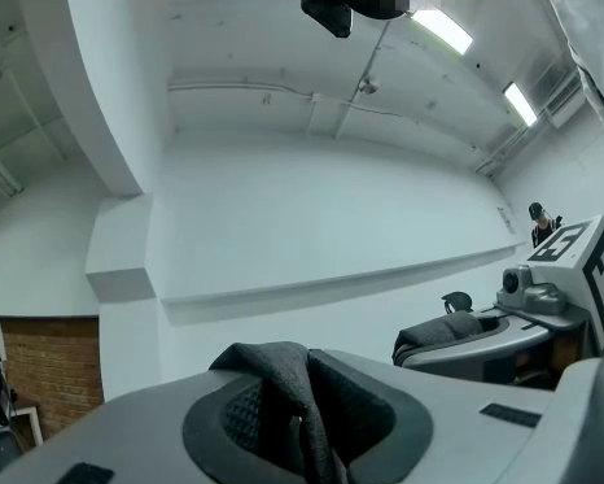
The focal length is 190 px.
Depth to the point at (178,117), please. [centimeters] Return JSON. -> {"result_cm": 171.1}
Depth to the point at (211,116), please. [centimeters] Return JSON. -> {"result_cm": 180.7}
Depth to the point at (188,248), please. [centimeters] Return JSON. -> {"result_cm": 125.0}
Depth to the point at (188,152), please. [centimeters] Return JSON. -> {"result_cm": 172.9}
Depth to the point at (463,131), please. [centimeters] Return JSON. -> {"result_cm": 227.9}
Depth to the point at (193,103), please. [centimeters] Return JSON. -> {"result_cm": 164.0}
